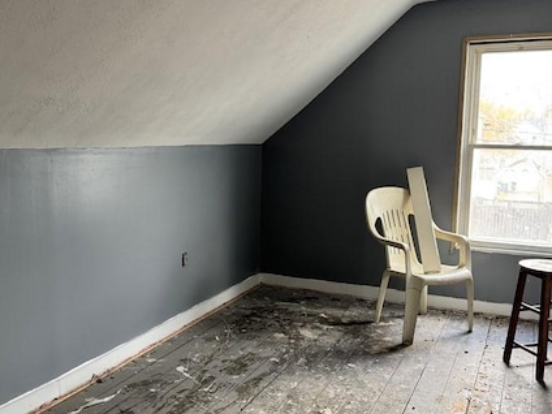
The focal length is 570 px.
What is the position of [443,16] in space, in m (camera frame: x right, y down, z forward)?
(1.21, -1.39, 4.17)

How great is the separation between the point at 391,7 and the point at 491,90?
0.95 meters

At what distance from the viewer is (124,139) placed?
3.02 m

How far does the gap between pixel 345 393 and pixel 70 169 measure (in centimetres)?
177

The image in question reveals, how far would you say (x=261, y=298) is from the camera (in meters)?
4.47

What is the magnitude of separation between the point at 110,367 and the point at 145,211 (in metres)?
0.90

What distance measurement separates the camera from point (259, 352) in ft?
11.1

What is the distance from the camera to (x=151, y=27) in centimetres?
224

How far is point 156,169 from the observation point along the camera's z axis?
134 inches

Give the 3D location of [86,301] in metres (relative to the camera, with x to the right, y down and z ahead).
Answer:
(-0.99, 0.49, 2.89)

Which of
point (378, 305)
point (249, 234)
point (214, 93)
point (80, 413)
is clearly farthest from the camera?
point (249, 234)

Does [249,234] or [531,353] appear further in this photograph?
[249,234]

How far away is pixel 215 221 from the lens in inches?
163

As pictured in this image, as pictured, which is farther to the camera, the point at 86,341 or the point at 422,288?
the point at 422,288

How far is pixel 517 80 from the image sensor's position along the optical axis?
4075 mm

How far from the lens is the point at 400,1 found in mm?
3954

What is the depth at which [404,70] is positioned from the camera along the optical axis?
4310mm

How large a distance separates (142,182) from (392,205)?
6.18ft

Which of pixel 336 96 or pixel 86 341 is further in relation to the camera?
pixel 336 96

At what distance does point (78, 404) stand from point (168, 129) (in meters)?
1.55

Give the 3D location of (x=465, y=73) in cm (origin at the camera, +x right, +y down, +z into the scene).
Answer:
(136, -96, 415)

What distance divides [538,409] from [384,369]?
2.54 ft

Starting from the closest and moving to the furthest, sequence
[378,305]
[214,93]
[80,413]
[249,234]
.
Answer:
[80,413] < [214,93] < [378,305] < [249,234]
